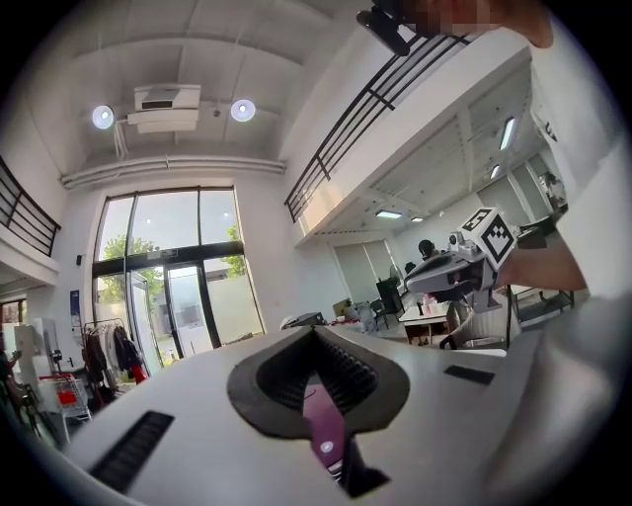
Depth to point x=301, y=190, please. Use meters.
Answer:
Approximately 3.39 meters.
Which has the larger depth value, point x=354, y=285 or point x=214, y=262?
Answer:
Point x=354, y=285 is the more distant one.
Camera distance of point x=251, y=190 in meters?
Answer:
Roughly 3.63 meters from the viewpoint.
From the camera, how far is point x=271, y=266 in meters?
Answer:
Around 3.18 meters.
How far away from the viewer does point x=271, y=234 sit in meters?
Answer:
Depth: 3.46 meters.
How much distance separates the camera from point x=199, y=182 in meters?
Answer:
Approximately 3.08 meters.
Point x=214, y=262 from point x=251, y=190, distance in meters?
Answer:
2.07 meters
